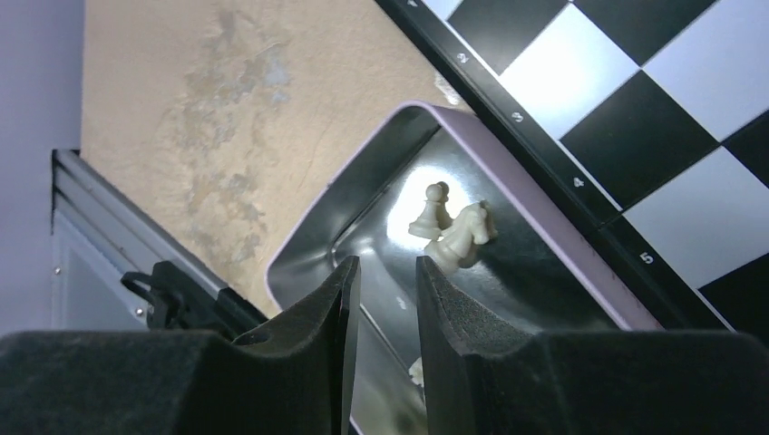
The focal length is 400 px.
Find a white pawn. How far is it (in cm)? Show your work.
Location: (425, 227)
Endpoints: (422, 237), (436, 184)
Size in the image = sqrt((436 - 422)^2 + (237 - 184)^2) = 55 px
Physical size: about 2.5 cm
Distance from the camera = focal length * physical size / size in the image = 400 * 2.5 / 55 = 18.2 cm
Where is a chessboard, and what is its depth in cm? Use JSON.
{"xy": [615, 88], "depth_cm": 12.5}
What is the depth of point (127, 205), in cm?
33.4
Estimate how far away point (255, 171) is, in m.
0.24
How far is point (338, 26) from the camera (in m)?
0.20
